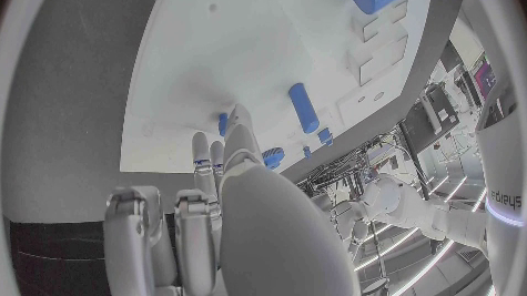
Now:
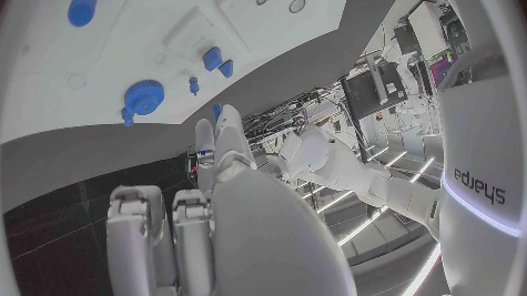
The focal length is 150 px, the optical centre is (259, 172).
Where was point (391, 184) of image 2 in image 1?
[450, 216]
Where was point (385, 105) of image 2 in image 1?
[440, 135]
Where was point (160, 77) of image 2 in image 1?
[283, 144]
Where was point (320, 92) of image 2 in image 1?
[381, 137]
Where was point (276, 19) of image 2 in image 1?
[365, 105]
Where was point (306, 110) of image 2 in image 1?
[368, 153]
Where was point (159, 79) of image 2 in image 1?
[282, 146]
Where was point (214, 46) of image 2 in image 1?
[327, 126]
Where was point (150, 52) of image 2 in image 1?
[289, 132]
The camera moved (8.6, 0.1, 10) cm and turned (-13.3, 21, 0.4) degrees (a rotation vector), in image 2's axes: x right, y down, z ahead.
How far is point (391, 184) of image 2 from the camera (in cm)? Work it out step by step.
In image 1: (450, 216)
Lens distortion: too large to triangulate
Depth by eye ≈ 39.3 cm
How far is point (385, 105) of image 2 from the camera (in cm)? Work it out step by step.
In image 1: (440, 135)
Lens distortion: too large to triangulate
Depth by eye ≈ 97.8 cm
